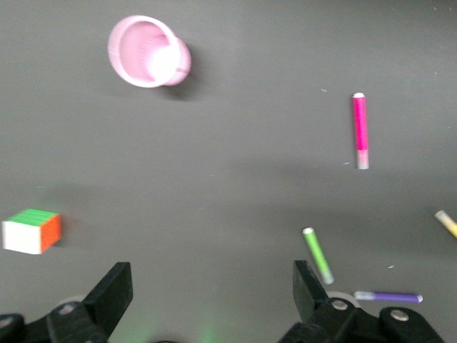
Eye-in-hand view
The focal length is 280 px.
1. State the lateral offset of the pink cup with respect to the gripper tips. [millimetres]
124 mm to the left
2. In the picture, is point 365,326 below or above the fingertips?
below
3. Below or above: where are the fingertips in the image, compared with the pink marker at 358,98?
below
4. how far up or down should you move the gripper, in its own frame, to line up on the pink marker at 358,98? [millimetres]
163 mm up
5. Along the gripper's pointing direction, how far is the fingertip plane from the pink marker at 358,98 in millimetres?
311 mm
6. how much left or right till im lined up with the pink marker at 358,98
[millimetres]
222 mm to the right
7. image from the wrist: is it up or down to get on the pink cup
up
